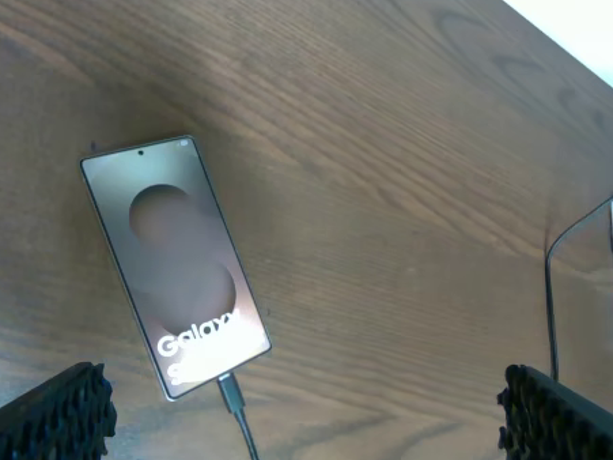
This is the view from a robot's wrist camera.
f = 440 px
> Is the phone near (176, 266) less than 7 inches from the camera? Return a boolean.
False
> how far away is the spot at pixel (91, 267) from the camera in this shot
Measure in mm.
I'd estimate 274 millimetres.
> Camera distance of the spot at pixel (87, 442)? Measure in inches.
Approximately 3.3 inches.
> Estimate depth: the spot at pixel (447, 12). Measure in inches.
I'd estimate 20.3 inches.
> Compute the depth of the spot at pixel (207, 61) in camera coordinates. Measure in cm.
Looks like 34.2 centimetres.
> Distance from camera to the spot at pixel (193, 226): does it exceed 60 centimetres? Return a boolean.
False
